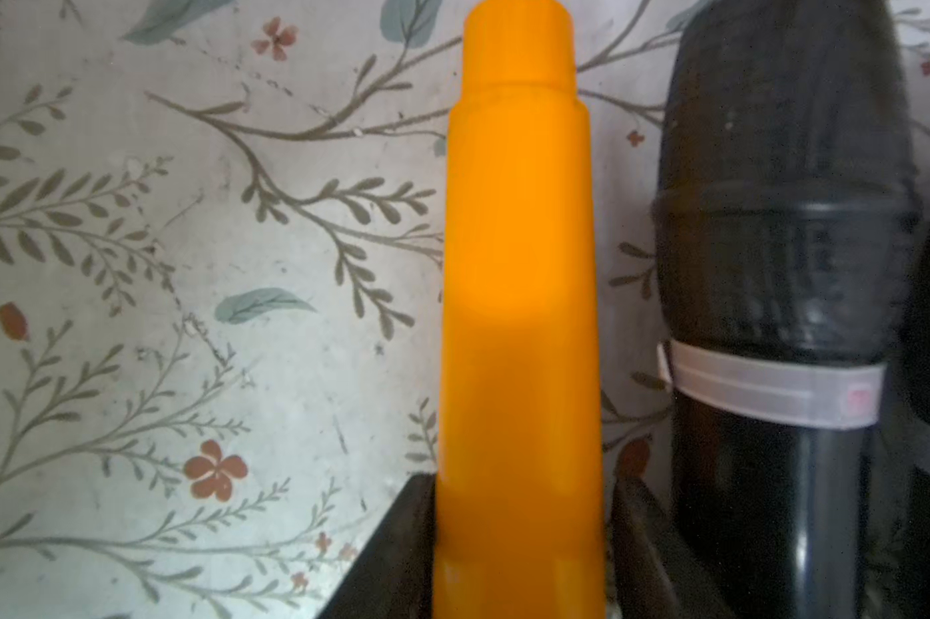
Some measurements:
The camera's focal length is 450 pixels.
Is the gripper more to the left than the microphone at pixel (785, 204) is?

Yes.

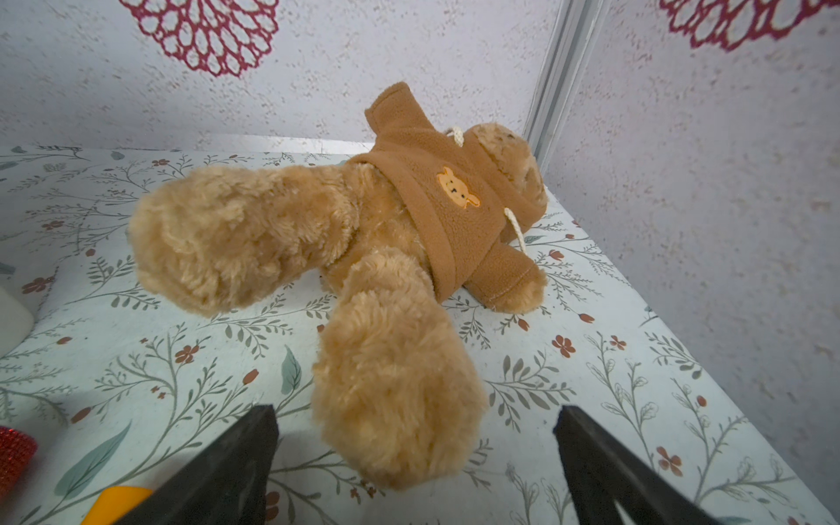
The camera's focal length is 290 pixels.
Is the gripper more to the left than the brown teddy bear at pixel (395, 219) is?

No.

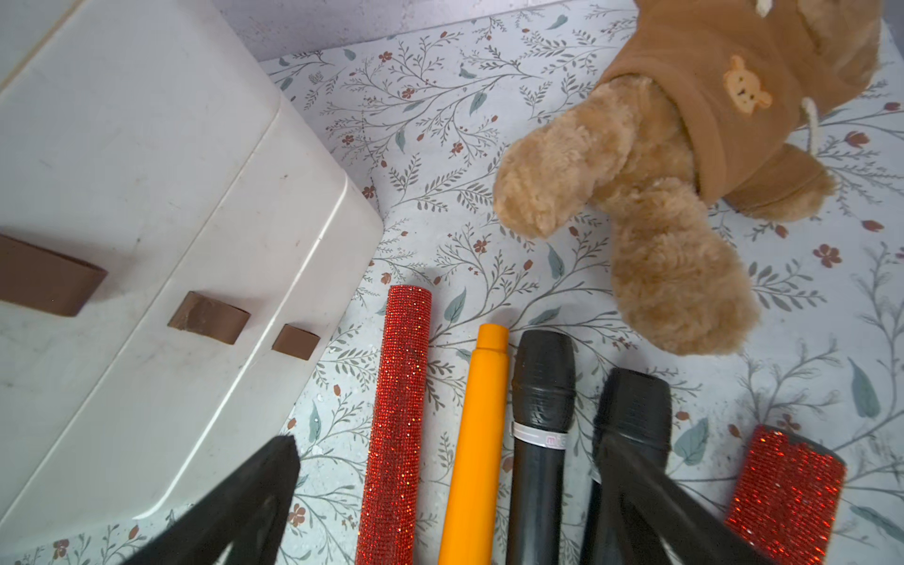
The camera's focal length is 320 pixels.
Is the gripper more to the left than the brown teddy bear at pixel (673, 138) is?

Yes.

